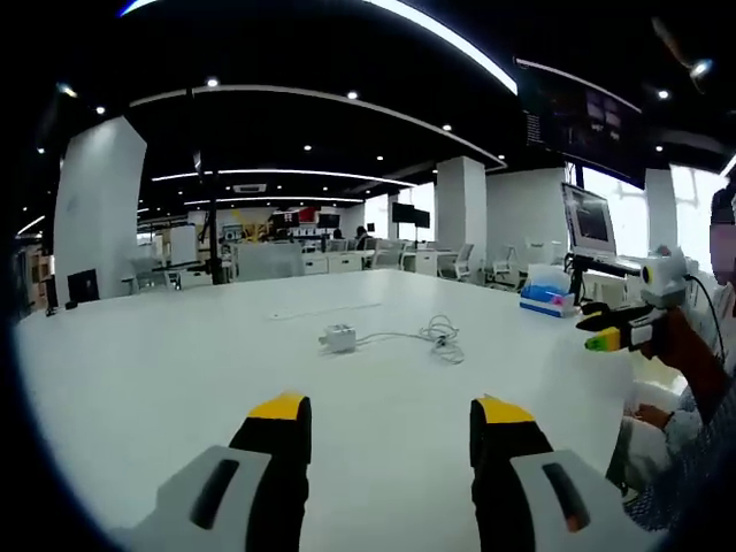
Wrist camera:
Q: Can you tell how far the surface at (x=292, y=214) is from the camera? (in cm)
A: About 499.8 centimeters
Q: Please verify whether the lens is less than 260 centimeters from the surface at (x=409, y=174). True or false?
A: False
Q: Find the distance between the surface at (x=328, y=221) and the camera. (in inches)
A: About 212.8 inches
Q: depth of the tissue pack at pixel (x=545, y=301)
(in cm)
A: About 52.0 centimeters
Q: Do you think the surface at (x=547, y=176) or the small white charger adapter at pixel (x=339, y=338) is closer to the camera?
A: The small white charger adapter at pixel (x=339, y=338)
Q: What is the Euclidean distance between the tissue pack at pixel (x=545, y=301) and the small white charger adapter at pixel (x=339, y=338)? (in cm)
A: About 50.9 centimeters
